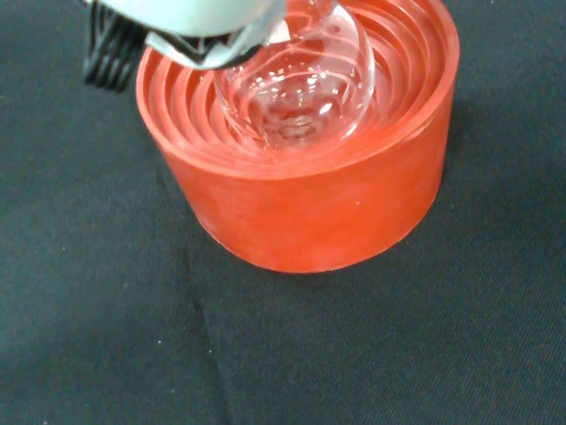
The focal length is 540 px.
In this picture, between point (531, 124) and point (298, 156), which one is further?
point (531, 124)

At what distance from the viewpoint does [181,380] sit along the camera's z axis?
0.16 m

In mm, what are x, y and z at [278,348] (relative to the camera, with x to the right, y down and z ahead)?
(-2, 40, 160)

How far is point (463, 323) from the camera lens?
0.510 ft

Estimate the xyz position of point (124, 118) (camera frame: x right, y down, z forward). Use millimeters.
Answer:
(-68, -40, 228)

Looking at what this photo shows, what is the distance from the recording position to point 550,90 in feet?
0.66

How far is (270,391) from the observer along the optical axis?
153 mm

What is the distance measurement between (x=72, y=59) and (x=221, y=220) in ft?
0.48

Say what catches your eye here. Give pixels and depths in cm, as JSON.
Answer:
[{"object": "round-bottom flask", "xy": [295, 88], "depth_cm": 15.3}]

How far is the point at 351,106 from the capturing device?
155 millimetres

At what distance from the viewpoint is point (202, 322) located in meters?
0.17

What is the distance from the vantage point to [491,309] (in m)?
0.16

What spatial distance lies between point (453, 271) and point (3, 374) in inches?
5.59

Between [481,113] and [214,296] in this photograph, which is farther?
[481,113]

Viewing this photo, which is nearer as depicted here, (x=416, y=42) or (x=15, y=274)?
(x=416, y=42)

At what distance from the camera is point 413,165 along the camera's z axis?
0.486ft

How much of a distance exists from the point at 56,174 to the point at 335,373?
136mm

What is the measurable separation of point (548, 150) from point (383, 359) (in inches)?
3.68
